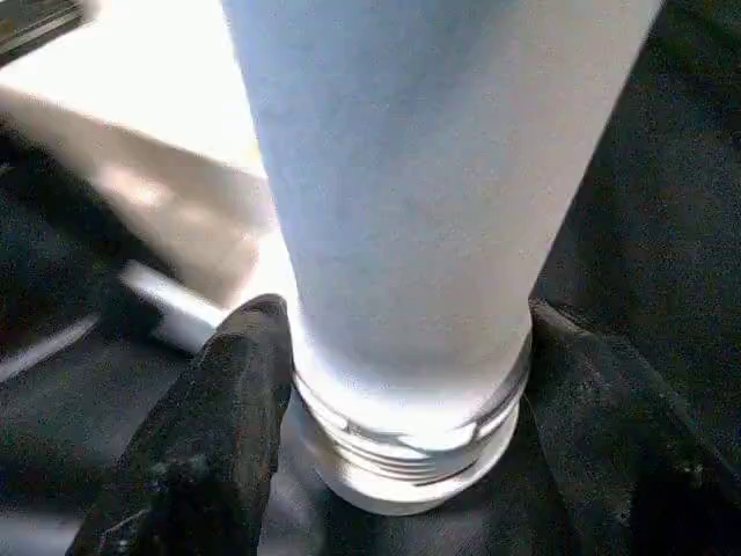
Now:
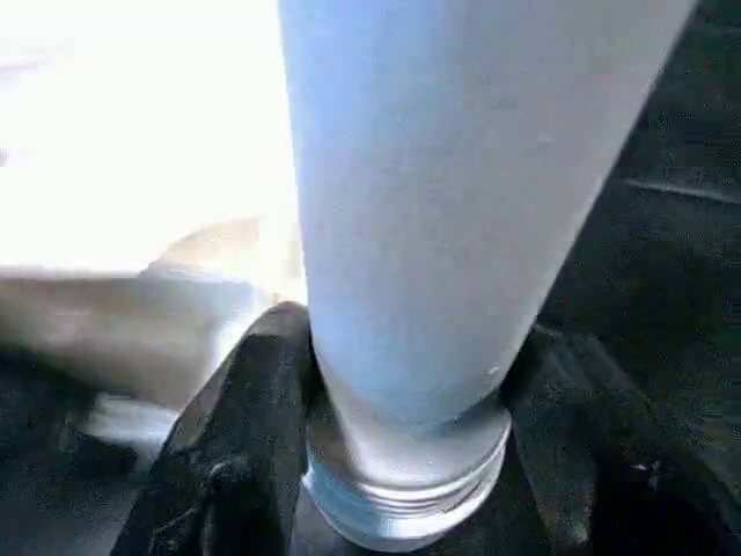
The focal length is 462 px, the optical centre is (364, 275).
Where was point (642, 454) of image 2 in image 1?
on the gripper
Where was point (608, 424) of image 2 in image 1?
on the gripper
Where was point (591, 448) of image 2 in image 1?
on the gripper
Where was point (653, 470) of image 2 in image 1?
on the gripper
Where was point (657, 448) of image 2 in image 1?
on the gripper
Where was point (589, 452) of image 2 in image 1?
on the gripper
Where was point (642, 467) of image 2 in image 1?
on the gripper
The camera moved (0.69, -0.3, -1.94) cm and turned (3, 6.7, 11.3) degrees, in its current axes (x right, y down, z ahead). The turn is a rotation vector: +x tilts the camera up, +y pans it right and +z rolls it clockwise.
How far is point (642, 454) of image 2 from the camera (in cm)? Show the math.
Same point in image 1: it moves with the camera, so can't triangulate
Depth by eye: about 6.2 cm
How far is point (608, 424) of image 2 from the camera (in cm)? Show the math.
Same point in image 1: it moves with the camera, so can't triangulate
Depth by eye: about 6.7 cm
